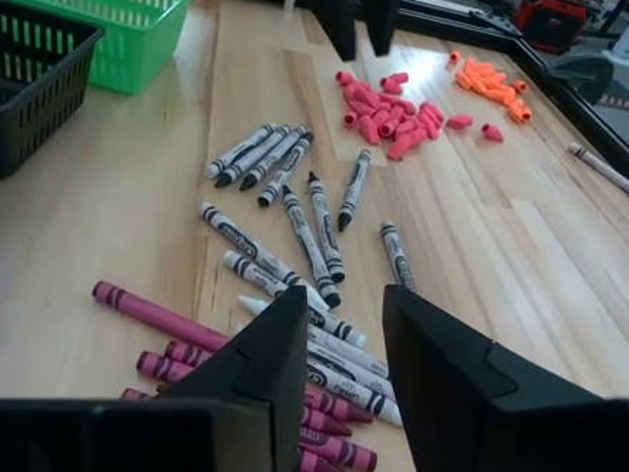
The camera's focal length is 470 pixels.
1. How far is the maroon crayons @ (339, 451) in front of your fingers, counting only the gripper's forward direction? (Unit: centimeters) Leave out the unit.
4
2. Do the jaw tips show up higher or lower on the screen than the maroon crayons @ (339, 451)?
higher
